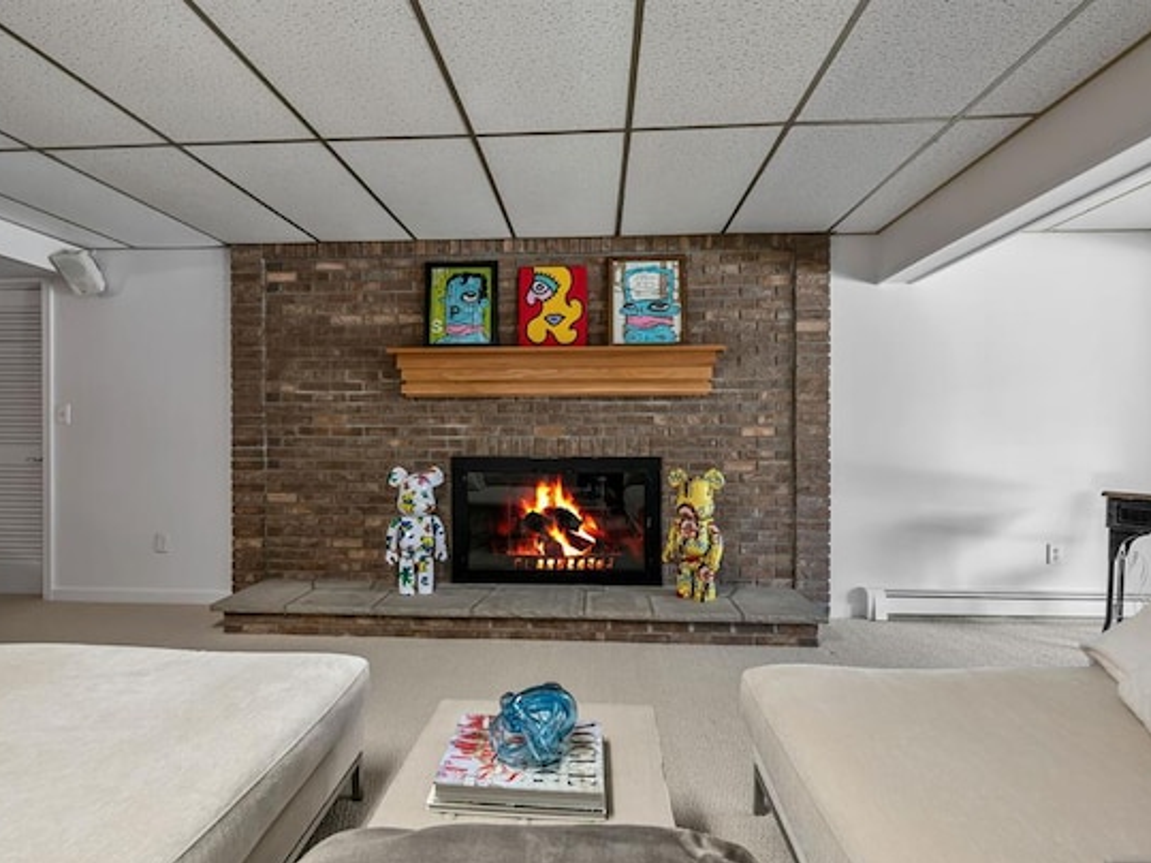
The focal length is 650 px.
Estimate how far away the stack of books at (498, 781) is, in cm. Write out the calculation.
Endpoints: (438, 763), (608, 772)
Physical size ≈ 32.5 cm
Apparent size = sqrt((608 - 438)^2 + (772 - 763)^2) = 170 px
Depth = focal length * physical size / apparent size = 650 * 32.5 / 170 = 124.3 cm
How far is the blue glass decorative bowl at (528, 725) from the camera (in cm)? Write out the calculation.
Endpoints: (489, 725), (576, 725)
Physical size ≈ 18.1 cm
Apparent size = 576 - 489 = 87 px
Depth = focal length * physical size / apparent size = 650 * 18.1 / 87 = 135.2 cm
